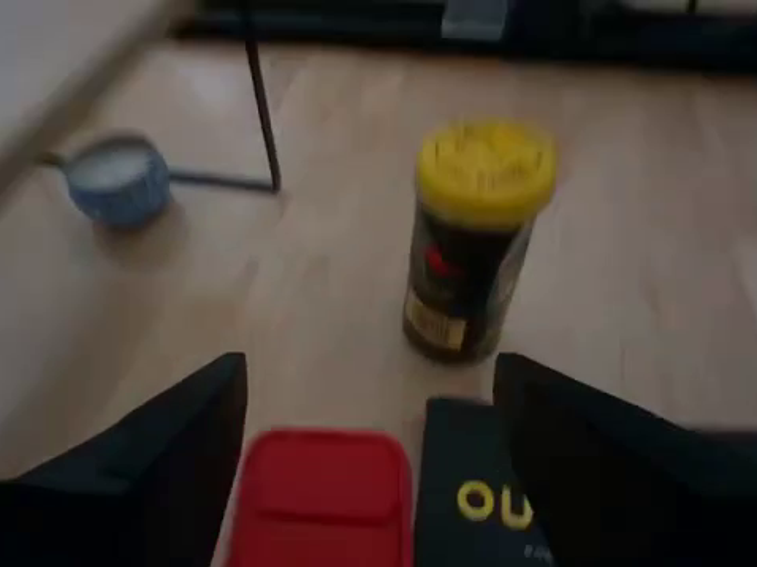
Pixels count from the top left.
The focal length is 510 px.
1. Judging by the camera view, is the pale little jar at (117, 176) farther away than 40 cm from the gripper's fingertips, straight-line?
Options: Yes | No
No
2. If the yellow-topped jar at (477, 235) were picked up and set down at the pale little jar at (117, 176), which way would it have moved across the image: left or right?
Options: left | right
left
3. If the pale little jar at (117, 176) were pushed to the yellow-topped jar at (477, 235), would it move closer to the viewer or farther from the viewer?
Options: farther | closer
closer
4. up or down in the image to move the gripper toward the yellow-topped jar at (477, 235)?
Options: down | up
up
